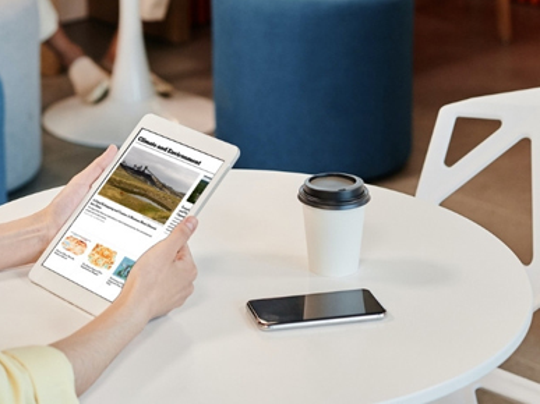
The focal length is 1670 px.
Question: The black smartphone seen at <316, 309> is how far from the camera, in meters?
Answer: 1.756 m

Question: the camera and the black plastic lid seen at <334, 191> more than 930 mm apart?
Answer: Yes

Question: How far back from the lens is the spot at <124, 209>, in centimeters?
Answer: 186.5 cm

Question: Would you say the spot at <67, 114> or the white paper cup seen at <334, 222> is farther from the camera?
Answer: The spot at <67, 114>

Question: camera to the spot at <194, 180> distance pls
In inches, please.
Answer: 72.1 in

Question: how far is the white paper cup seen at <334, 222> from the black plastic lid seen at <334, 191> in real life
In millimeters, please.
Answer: 34 mm

